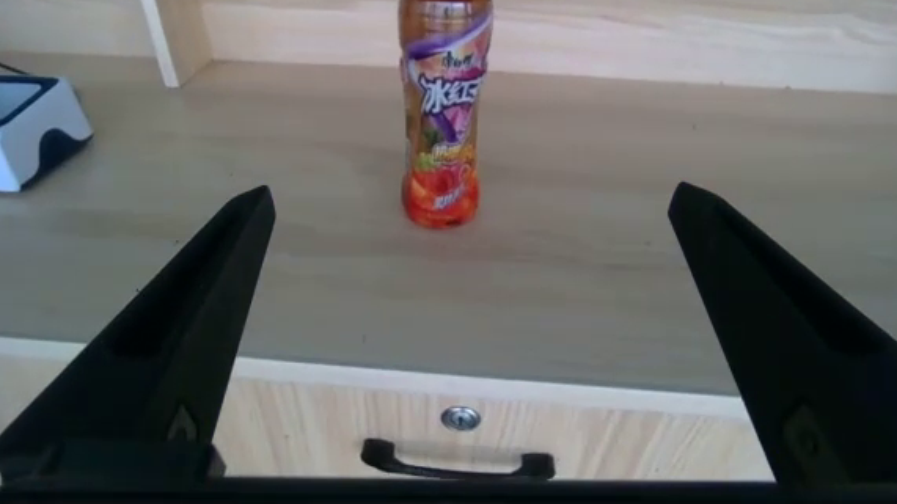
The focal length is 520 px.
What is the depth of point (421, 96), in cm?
34.4
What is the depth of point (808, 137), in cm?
52.8
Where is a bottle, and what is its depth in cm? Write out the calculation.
Pixel: (443, 80)
Endpoints: (402, 84), (481, 84)
Apparent size = 481 - 402 = 79 px
True size ≈ 5.2 cm
Depth = focal length · true size / apparent size = 520 · 5.2 / 79 = 34.2 cm
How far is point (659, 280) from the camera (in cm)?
36.4
